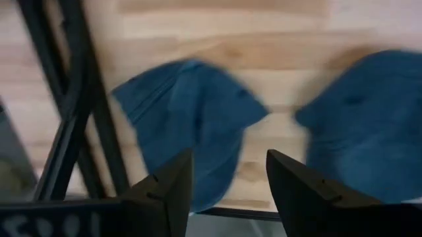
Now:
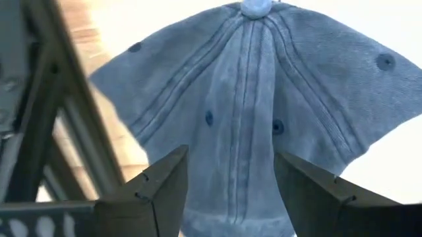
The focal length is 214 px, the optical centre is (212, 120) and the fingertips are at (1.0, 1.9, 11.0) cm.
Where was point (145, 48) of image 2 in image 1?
[136, 80]
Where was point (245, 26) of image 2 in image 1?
[184, 73]
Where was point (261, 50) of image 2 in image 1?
[191, 85]
